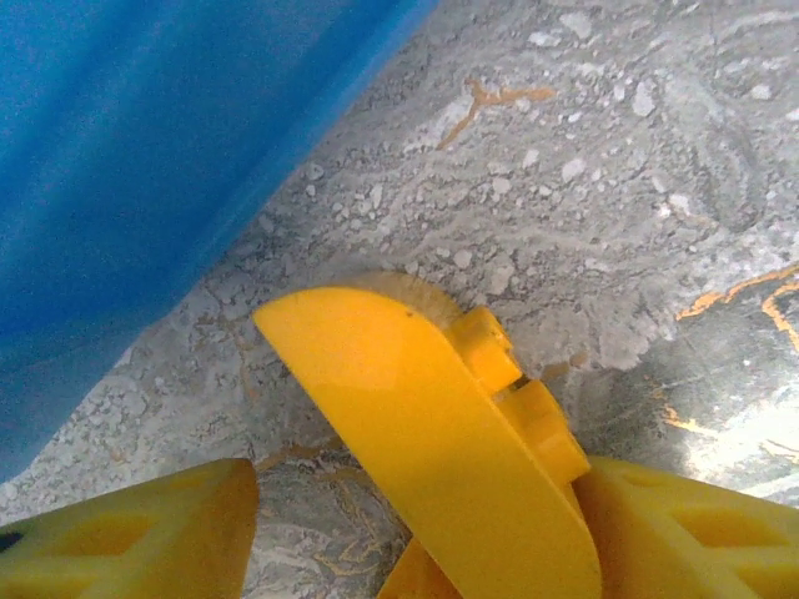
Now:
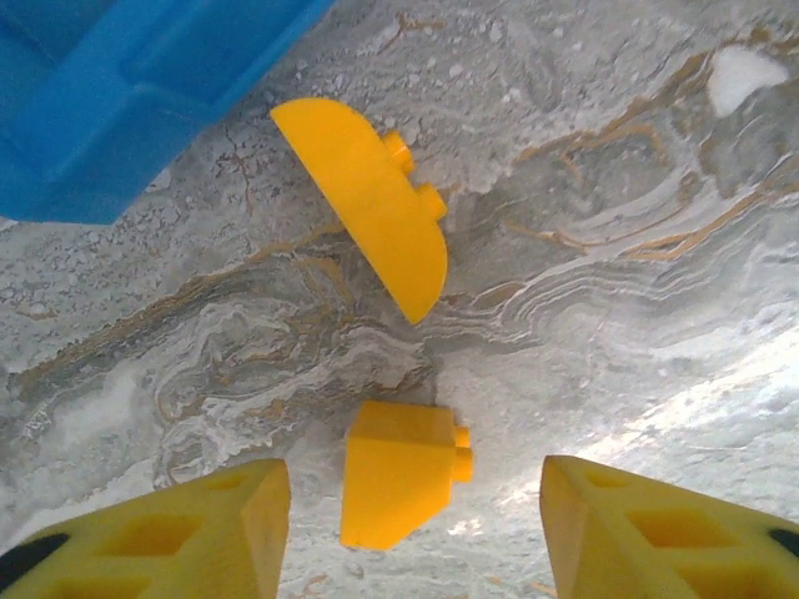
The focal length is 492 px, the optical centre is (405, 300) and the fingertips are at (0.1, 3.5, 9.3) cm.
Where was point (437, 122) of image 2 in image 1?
[543, 257]
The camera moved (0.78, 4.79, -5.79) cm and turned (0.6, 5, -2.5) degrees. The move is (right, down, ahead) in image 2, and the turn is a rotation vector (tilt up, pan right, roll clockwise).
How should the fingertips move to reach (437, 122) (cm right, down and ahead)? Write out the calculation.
Match in image 1: (543, 257)
Lens distortion: small
With the camera's turn undone = (543, 257) rotated by (-0.6, -5, 2.5) degrees = (499, 268)
Parallax in y = 268 - 122 = 146 px
Pixels from centre = 268 - 300 = -32 px
Depth = (focal length × move down - pixels from centre × move ahead) / parallax = (492 × 4.79 - (-32) × (-5.79)) / 146 = (2356.68 - 185.28) / 146 = 2171.4 / 146 = 14.9 cm
Right of the camera = (x - centre x) × depth / focal length = (437 - 405) × 14.9 / 492 = 1.0 cm
Down from the camera = (y - centre y) × depth / focal length = (122 - 300) × 14.9 / 492 = -5.4 cm
From the fingertips = (right, down, depth) - fingertips = (1.0, -5.4, 14.9) - (0.1, 3.5, 9.3) = (0.9, -8.9, 5.6) cm
Between the fingers? no
